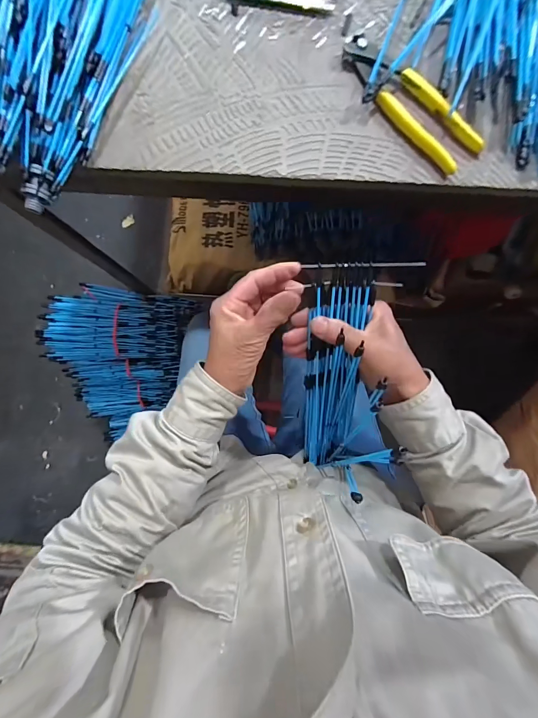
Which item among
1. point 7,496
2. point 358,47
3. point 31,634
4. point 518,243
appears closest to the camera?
point 31,634

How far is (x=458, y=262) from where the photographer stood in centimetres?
87.2

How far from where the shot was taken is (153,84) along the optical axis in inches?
13.02

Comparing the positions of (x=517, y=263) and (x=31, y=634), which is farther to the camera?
(x=517, y=263)

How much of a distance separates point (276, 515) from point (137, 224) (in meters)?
1.082

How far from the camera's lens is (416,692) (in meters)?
0.126

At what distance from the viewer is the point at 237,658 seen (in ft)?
0.497

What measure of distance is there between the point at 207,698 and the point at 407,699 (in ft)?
0.265

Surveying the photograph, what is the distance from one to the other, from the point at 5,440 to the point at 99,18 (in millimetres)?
1163

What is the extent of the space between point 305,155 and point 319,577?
35.1cm

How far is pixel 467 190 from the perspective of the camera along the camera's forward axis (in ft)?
1.064

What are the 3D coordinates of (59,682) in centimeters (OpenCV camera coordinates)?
(-10.5, 16.1, 16.3)

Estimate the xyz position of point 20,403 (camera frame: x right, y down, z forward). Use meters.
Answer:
(-0.801, 0.145, 1.056)

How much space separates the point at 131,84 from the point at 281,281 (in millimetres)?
256

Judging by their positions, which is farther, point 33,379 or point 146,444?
point 33,379

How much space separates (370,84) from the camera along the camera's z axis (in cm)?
30.8

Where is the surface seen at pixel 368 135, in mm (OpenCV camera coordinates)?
(99, -221, 324)

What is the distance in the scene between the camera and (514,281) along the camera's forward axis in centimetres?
91.9

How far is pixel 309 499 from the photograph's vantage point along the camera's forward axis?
250 mm

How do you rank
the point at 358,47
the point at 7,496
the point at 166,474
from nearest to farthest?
the point at 166,474, the point at 358,47, the point at 7,496

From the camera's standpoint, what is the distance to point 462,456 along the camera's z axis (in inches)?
11.83

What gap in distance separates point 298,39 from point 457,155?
7.79 inches

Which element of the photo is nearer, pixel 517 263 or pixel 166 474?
pixel 166 474
